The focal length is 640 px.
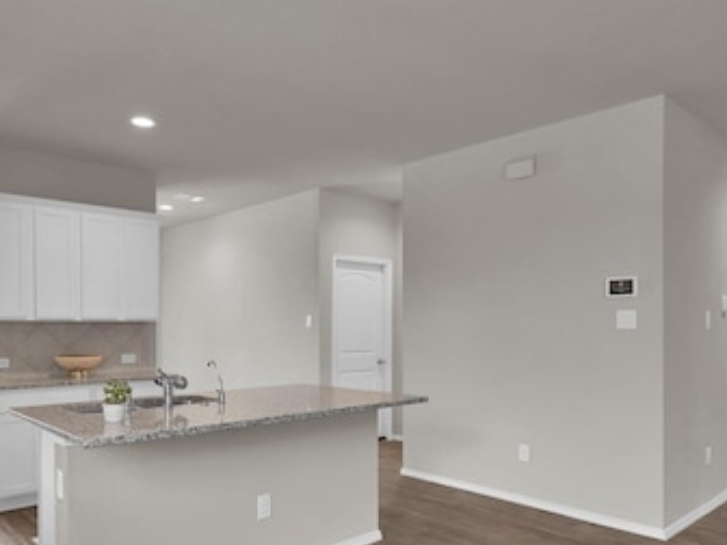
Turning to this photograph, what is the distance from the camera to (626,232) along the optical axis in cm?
412

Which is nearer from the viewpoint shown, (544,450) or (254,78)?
(254,78)

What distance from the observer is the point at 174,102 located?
13.4ft

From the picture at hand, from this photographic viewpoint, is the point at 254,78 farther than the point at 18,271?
No

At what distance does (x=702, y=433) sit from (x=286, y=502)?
2.92 metres

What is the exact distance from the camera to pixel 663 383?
3.87 meters

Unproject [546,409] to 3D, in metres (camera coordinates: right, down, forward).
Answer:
(1.28, 0.97, 4.42)

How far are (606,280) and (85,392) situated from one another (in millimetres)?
3825

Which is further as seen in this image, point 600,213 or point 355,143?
point 355,143

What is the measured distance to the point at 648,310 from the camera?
3.97 metres

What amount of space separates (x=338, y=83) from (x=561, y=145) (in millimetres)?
1659

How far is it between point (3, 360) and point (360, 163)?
3285mm

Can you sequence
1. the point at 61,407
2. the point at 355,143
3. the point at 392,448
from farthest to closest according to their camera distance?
1. the point at 392,448
2. the point at 355,143
3. the point at 61,407

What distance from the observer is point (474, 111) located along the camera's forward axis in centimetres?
426

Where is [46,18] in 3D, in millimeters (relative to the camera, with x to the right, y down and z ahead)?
(-1415, -1120, 2966)

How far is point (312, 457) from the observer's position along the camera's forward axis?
3469 millimetres

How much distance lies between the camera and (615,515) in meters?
4.00

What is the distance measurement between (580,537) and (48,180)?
4734 millimetres

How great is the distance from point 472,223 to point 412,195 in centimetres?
74

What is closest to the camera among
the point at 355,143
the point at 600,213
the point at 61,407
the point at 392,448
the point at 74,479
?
the point at 74,479

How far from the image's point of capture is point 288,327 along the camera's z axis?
272 inches

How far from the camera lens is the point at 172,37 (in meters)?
3.18

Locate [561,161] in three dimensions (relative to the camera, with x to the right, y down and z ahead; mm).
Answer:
(1350, -743, 4474)
